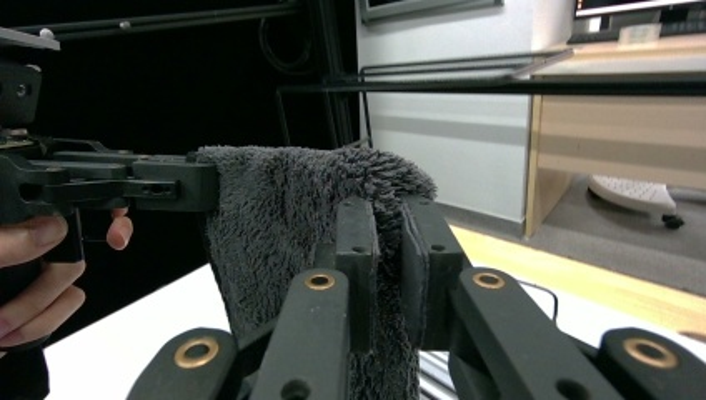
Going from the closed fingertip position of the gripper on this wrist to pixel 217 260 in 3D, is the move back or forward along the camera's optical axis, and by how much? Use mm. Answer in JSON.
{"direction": "forward", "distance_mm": 74}

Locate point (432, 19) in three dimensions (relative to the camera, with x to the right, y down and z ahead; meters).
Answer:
(0.319, -0.723, 1.443)

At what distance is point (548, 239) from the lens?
1521mm

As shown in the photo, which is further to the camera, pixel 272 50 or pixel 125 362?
pixel 272 50

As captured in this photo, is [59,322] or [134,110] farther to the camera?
[134,110]

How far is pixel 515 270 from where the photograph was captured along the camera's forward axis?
0.474m

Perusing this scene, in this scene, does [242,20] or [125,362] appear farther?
[242,20]

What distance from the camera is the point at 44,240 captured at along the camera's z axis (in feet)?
0.540

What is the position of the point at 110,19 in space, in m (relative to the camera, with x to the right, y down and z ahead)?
(-0.706, -0.528, 1.049)

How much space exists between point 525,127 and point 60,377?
1444 mm

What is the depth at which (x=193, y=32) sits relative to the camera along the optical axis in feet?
4.145

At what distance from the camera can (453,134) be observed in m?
1.579

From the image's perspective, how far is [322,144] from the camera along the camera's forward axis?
1.786 m

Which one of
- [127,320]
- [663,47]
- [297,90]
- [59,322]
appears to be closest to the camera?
[59,322]

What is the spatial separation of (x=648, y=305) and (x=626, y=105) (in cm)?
102.7

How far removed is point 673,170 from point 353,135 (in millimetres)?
1175

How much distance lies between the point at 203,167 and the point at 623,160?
144.1 centimetres

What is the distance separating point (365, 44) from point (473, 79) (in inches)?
30.48

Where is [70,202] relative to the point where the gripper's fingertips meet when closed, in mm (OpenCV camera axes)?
(-135, -5, 49)

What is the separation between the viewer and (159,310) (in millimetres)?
476

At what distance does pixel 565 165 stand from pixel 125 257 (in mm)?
1666

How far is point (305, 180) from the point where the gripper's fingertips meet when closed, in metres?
0.049

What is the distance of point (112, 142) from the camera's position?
46.63 inches

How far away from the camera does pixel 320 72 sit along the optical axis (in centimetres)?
152.8

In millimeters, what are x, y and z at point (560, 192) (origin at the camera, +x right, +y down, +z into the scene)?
(1024, -36, 1772)

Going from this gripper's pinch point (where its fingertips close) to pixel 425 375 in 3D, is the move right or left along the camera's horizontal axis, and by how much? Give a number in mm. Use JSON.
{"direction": "right", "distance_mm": 59}

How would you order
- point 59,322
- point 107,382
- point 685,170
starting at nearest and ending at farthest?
point 59,322
point 107,382
point 685,170
